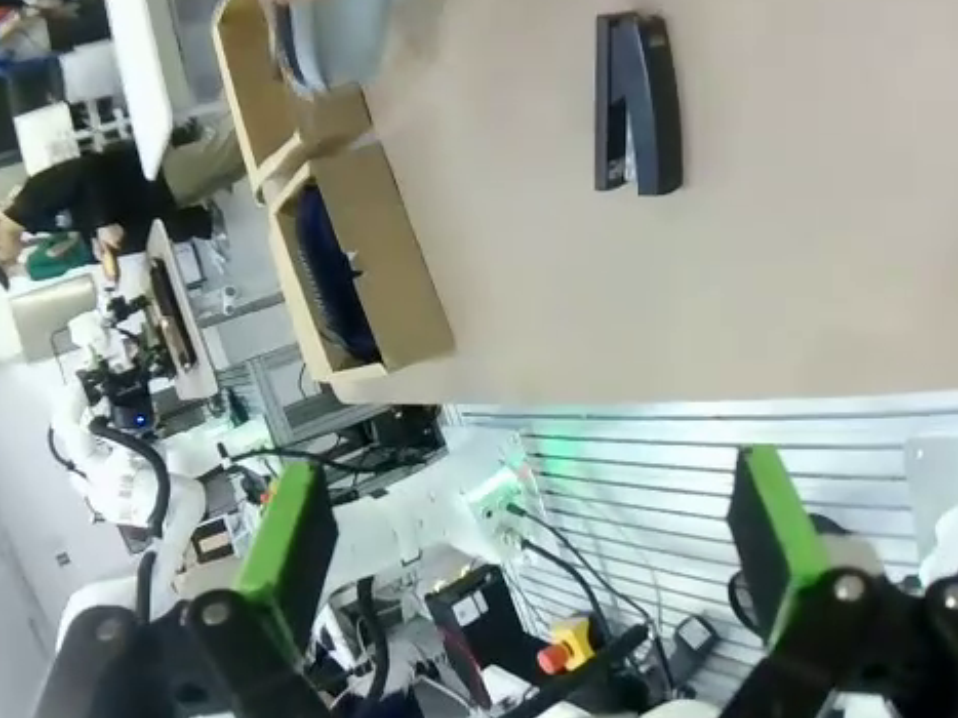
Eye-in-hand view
Is the cardboard box @ (360, 193) to the left or right of the black stapler in the image?
a. right
b. left
b.

To end up at the cardboard box @ (360, 193), does the black stapler have to move farther from the camera or closer to it?
a. closer
b. farther
b.

Is the 7.2 cm finger gap wide enough to fit the black stapler?
a. No
b. Yes
b.

